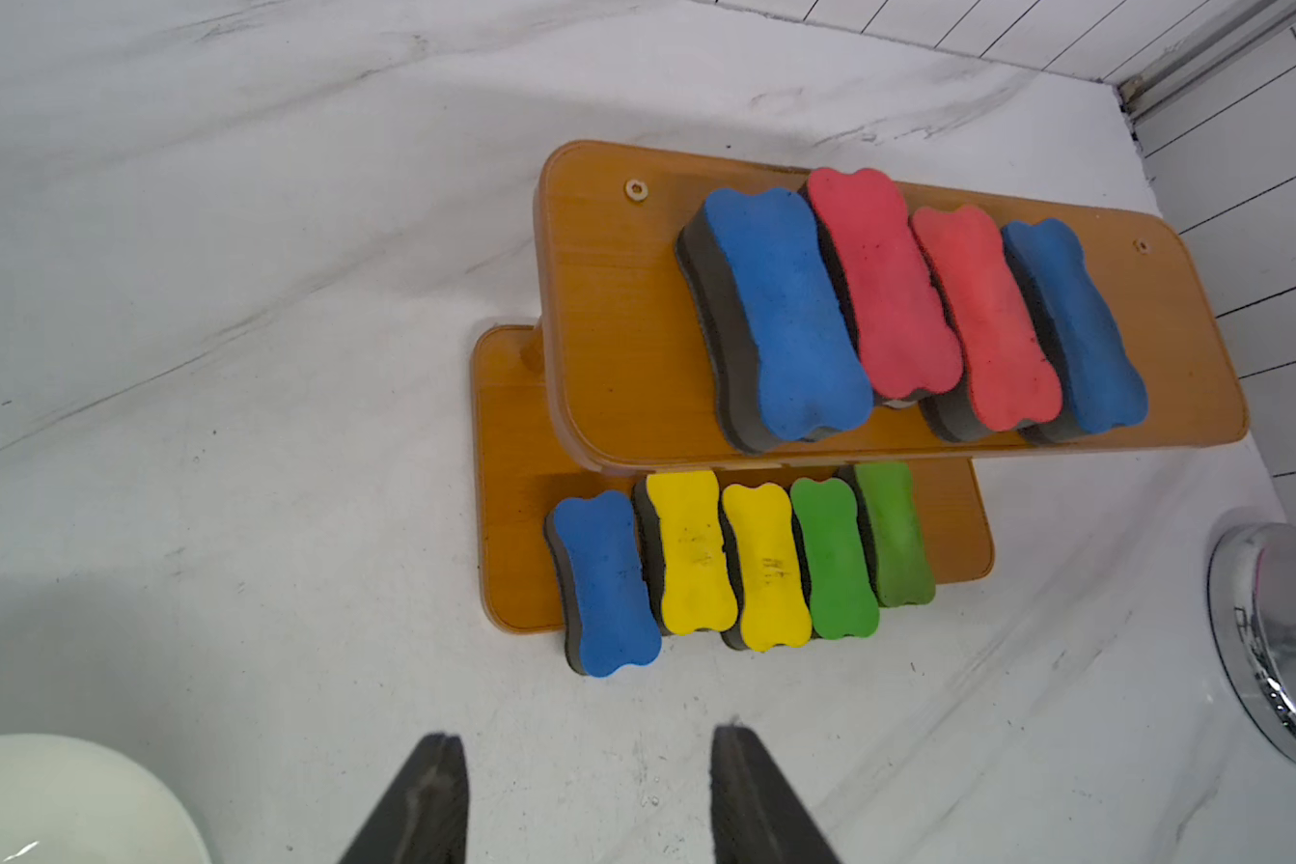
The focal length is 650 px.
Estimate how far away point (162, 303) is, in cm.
28.3
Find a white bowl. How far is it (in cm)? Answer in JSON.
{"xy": [13, 846], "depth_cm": 21.7}
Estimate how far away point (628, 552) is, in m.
0.28
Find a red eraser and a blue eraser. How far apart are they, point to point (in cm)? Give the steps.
Red eraser: pixel (908, 347), depth ≈ 19.0 cm
Blue eraser: pixel (1101, 382), depth ≈ 21.0 cm
Difference across the image ≈ 7.3 cm
Depth difference = 21.0 - 19.0 = 2.0 cm
Distance = √(difference across the image² + depth difference²) = √(7.3² + 2.0²) = 7.6 cm
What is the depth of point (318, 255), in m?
0.31
